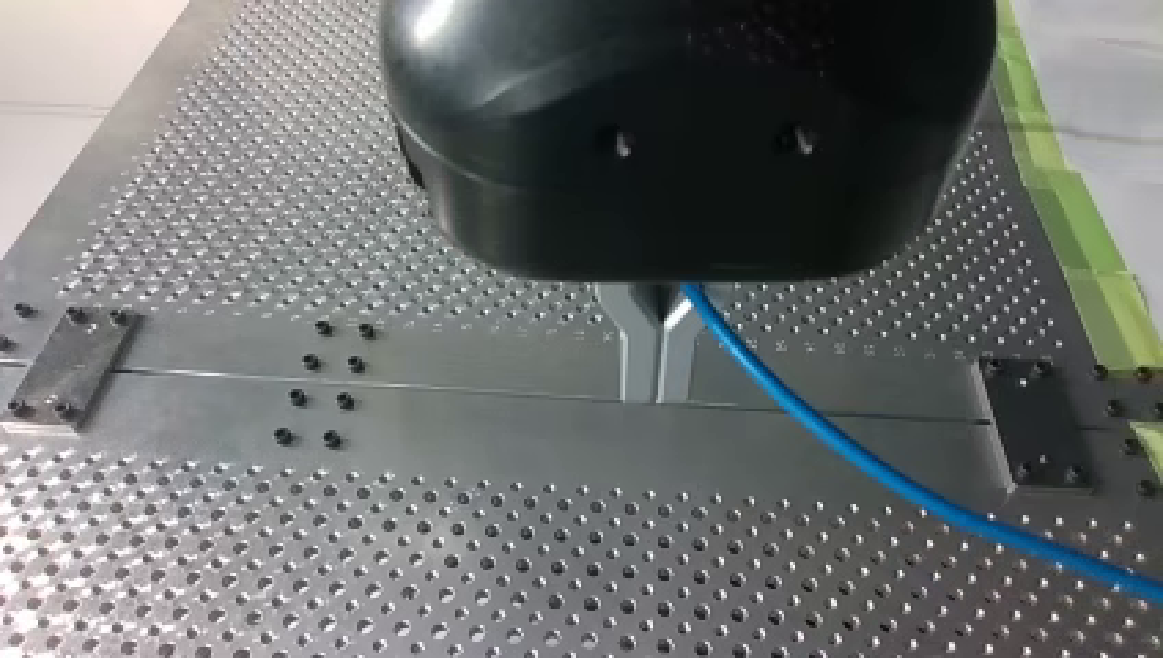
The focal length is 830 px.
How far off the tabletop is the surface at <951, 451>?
Its height is 0.0 inches.
